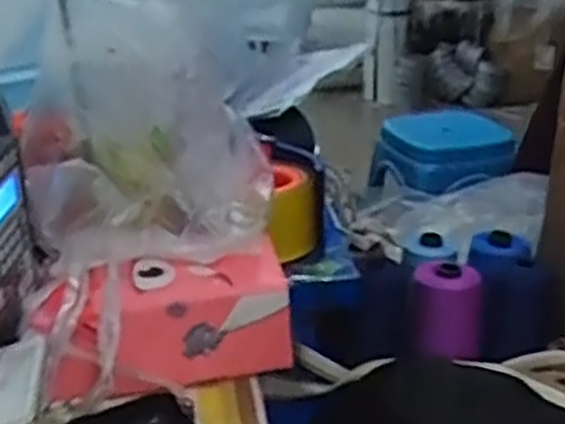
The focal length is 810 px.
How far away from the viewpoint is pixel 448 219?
3.765 ft

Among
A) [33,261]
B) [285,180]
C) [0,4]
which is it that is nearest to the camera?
[33,261]

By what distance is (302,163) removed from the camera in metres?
0.672

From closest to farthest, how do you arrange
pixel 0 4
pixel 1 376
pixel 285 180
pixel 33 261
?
pixel 1 376
pixel 33 261
pixel 285 180
pixel 0 4

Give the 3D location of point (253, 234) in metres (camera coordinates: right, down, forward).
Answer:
(-0.019, 0.015, 0.545)

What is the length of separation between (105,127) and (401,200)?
0.675 m

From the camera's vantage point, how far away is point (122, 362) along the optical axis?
50.6 centimetres

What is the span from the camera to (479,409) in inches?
26.34

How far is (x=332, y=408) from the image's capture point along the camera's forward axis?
2.347ft

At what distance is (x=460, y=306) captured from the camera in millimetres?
805

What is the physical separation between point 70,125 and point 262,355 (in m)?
0.207

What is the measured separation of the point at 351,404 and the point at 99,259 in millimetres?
296

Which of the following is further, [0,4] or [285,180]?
[0,4]

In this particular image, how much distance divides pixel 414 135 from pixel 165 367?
1.911 meters

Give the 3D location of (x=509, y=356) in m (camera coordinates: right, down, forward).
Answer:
(0.224, 0.143, 0.794)

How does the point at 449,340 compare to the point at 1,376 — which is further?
the point at 449,340

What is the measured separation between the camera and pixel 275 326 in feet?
1.699

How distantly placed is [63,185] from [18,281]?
2.58 inches

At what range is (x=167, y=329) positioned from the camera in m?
0.510

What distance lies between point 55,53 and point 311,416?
37.9cm

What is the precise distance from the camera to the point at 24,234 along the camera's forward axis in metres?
0.496

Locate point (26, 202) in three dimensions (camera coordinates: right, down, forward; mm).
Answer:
(-156, -6, 494)

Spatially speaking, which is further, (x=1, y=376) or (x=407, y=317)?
(x=407, y=317)
